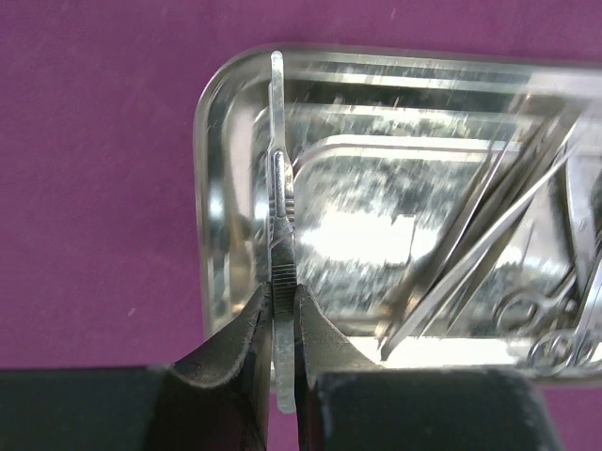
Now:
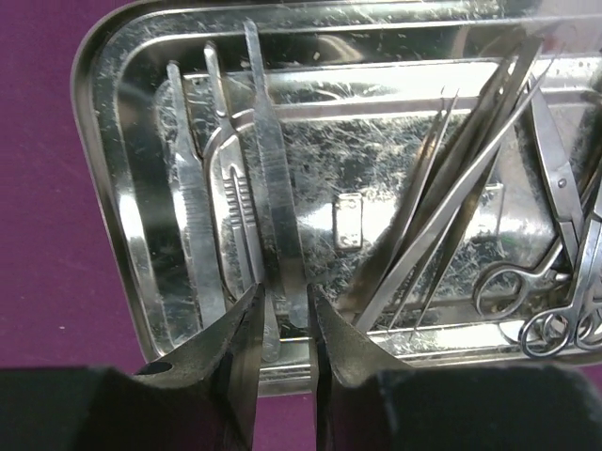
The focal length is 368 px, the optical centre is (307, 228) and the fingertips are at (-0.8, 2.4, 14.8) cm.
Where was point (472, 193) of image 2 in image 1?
[510, 228]
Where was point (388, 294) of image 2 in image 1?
[428, 308]
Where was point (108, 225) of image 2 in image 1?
[200, 223]
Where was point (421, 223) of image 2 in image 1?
[465, 249]
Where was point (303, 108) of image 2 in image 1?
[377, 144]
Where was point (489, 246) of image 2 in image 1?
[514, 274]
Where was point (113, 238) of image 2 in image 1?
[201, 235]
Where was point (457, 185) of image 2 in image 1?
[500, 221]
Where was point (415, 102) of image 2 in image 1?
[470, 150]
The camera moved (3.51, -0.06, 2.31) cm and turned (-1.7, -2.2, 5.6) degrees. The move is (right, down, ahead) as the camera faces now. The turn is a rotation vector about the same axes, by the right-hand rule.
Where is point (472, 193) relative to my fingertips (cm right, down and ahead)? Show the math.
In image 1: (510, 228)
Lens distortion: small
With the camera's turn undone = (510, 228) rotated by (1.7, 2.2, -5.6) degrees = (528, 196)
Disparity in x = 528 − 472 = 56 px
Pixels from centre = 528 − 307 = 221 px
Depth = (focal length × move right − pixels from centre × move ahead) / disparity = (368 × 3.51 − 221 × 2.31) / 56 = (1291.68 − 510.51) / 56 = 781.17 / 56 = 13.9 cm
Right of the camera = (x − centre x) × depth / focal length = (472 − 307) × 13.9 / 368 = 6.2 cm
Down from the camera = (y − centre y) × depth / focal length = (193 − 228) × 13.9 / 368 = -1.3 cm
Offset = (right, down, depth) − fingertips = (6.2, -1.3, 13.9) − (-0.8, 2.4, 14.8) = (7.0, -3.7, -0.9) cm
Between the fingers? no
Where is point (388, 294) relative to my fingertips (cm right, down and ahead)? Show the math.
In image 1: (428, 308)
Lens distortion: small
With the camera's turn undone = (428, 308) rotated by (1.7, 2.2, -5.6) degrees = (450, 285)
Disparity in x = 450 − 388 = 62 px
Pixels from centre = 450 − 307 = 143 px
Depth = (focal length × move right − pixels from centre × move ahead) / disparity = (368 × 3.51 − 143 × 2.31) / 62 = (1291.68 − 330.33) / 62 = 961.35 / 62 = 15.5 cm
Right of the camera = (x − centre x) × depth / focal length = (388 − 307) × 15.5 / 368 = 3.4 cm
Down from the camera = (y − centre y) × depth / focal length = (294 − 228) × 15.5 / 368 = 2.8 cm
Offset = (right, down, depth) − fingertips = (3.4, 2.8, 15.5) − (-0.8, 2.4, 14.8) = (4.2, 0.4, 0.7) cm
Between the fingers? maybe
